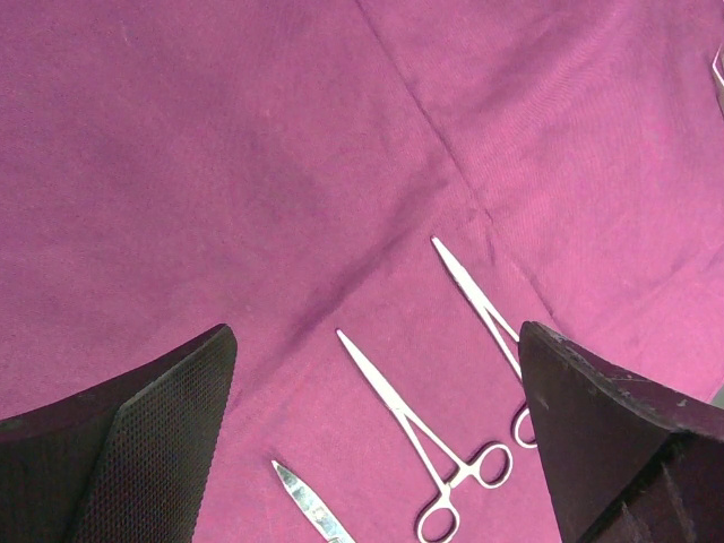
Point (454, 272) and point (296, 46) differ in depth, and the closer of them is point (296, 46).
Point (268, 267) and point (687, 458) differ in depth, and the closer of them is point (687, 458).
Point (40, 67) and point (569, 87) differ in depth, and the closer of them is point (40, 67).
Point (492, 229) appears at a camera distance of 26.5 cm.
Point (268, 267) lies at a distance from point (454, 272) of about 9.9 cm.
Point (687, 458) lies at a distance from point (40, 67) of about 21.4 cm.
